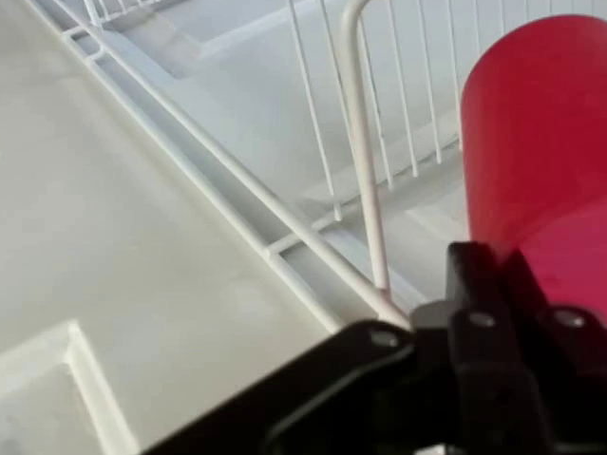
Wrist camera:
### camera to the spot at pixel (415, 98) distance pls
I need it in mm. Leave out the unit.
364

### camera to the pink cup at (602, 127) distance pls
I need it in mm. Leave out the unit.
154

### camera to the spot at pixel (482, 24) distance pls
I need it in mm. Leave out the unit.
413

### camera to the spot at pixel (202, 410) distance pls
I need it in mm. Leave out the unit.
238

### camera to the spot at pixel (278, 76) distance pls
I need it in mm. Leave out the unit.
417

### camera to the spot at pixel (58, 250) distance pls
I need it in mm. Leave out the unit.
328

